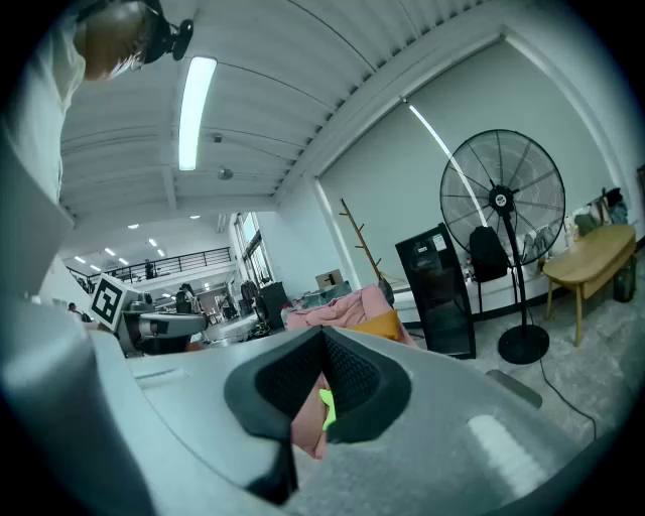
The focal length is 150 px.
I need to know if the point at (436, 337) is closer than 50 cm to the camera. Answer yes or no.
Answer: No
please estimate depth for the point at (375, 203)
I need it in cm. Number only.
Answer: 184.7
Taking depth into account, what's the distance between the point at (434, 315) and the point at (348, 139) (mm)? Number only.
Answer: 2285
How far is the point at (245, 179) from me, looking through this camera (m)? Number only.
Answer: 2.279
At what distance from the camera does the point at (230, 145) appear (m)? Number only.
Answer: 1.515
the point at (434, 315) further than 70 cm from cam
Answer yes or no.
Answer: Yes
